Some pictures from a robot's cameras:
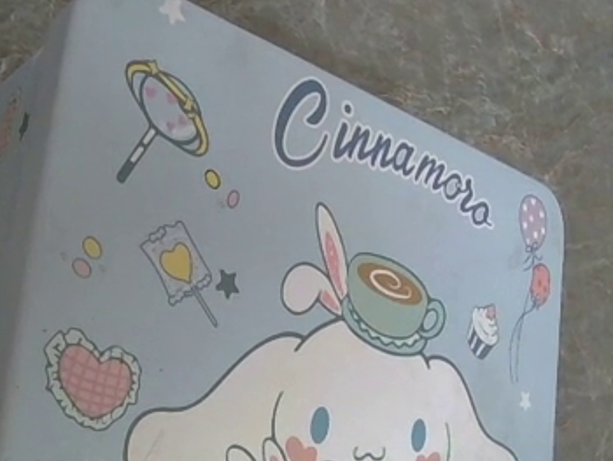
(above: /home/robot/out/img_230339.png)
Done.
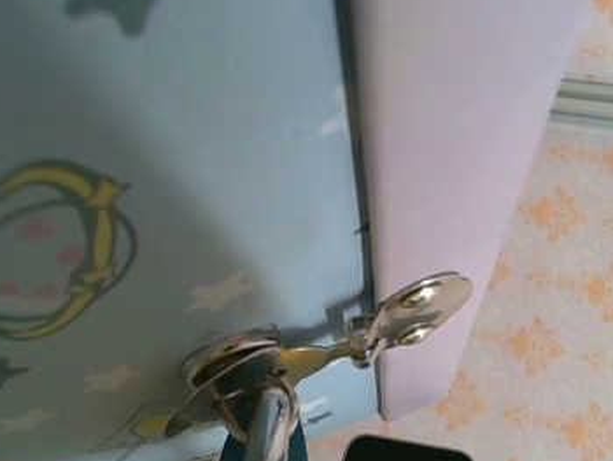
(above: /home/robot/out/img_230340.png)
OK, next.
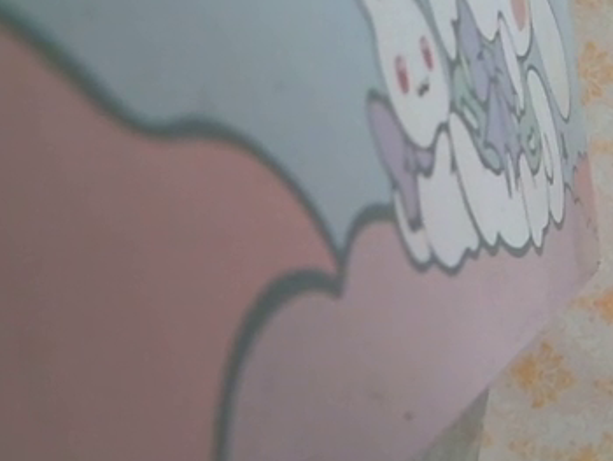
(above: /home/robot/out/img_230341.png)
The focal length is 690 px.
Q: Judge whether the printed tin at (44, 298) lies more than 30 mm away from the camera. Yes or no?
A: Yes.
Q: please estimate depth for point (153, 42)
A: 55 mm.
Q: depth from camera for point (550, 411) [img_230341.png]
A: 639 mm.
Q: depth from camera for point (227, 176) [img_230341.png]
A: 60 mm.
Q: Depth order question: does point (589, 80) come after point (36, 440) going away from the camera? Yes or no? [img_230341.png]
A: Yes.
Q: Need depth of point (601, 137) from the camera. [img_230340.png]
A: 765 mm.
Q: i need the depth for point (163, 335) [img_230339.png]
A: 130 mm.
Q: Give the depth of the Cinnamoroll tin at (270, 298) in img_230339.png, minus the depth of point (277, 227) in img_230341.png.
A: 84 mm.
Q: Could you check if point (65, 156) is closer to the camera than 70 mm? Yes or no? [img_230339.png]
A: No.
